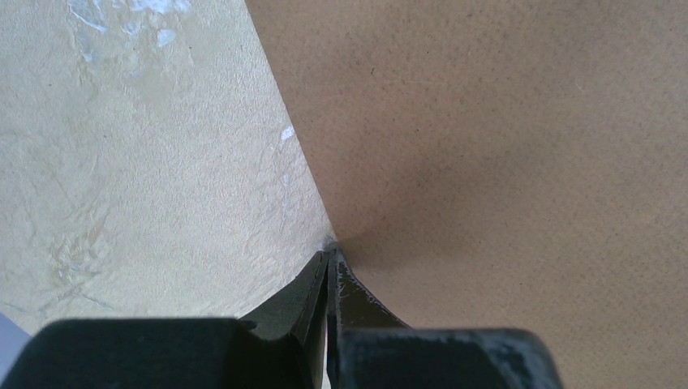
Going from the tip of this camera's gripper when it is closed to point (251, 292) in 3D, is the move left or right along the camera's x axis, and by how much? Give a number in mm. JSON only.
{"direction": "left", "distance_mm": 40}

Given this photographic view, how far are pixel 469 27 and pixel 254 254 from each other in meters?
0.12

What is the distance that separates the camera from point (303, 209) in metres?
0.14

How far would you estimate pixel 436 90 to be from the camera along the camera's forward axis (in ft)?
0.36

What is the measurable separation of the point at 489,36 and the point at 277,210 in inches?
3.83

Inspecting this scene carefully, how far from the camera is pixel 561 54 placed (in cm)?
9.9

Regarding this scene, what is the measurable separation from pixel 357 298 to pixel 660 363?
14.3 cm

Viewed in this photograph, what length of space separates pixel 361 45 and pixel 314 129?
3.2 cm

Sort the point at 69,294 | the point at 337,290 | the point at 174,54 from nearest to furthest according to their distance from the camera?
1. the point at 337,290
2. the point at 174,54
3. the point at 69,294

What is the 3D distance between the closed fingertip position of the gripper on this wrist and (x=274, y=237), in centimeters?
2.6

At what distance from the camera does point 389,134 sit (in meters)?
0.12

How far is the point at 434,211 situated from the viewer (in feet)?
0.42

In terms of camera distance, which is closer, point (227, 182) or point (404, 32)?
point (404, 32)

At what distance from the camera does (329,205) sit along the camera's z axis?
5.35 inches

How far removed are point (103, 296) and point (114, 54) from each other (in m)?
0.14

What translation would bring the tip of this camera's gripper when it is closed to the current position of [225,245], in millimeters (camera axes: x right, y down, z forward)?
(-48, -3, 9)

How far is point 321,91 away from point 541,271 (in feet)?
0.34

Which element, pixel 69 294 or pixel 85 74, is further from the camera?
pixel 69 294

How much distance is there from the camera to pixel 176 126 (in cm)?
13.3

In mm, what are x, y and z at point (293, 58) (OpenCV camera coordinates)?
(-18, -45, 113)

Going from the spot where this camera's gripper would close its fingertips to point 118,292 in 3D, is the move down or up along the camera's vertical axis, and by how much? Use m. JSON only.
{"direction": "down", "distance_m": 0.026}

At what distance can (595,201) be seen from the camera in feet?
0.38

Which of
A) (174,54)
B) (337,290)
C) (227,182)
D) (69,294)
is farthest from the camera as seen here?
(69,294)

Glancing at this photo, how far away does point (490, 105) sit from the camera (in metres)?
0.11

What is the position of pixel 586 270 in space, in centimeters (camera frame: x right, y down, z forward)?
(8.8, 2.7, 12.8)

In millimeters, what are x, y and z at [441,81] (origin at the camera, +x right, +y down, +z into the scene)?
(29, -36, 108)

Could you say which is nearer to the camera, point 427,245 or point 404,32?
point 404,32
